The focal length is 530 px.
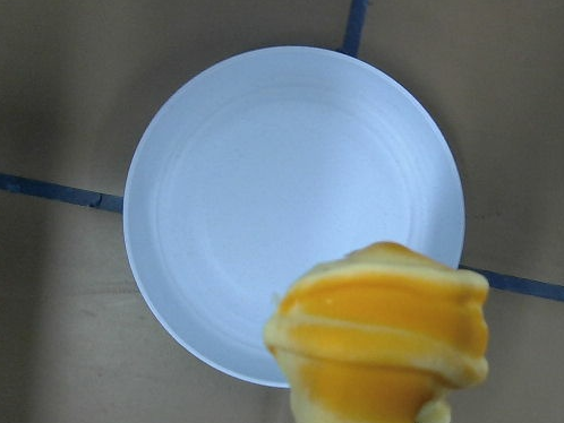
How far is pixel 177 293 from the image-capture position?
31.8 centimetres

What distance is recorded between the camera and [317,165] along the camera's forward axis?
0.320 metres

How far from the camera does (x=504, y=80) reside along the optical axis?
313mm

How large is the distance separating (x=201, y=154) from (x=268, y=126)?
44 mm

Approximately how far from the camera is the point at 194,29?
0.322 metres

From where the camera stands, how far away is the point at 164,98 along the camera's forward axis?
325 millimetres

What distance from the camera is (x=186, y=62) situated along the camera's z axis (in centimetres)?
32.3

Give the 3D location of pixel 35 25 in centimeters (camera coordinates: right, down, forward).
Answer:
(-14.5, -11.0, 32.5)

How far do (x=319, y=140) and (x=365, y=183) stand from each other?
38 mm

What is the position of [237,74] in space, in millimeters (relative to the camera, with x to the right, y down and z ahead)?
(-25, -77, 303)

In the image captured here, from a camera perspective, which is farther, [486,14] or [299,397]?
[486,14]

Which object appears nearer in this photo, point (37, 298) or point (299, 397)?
point (299, 397)

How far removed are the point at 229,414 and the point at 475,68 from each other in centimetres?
26.4

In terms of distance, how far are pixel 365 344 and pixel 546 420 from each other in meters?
0.269

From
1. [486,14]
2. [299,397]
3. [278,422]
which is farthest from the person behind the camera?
[278,422]

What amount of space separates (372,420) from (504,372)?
9.62 inches

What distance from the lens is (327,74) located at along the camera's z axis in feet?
1.002

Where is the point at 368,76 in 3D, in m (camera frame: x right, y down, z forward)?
(0.049, -0.077, 0.300)

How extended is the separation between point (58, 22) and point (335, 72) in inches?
6.59

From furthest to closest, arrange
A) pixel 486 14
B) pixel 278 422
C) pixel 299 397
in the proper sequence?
pixel 278 422, pixel 486 14, pixel 299 397

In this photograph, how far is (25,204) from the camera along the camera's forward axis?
1.091ft

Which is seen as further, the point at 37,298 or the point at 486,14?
the point at 37,298

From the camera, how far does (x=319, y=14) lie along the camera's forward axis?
0.317 meters
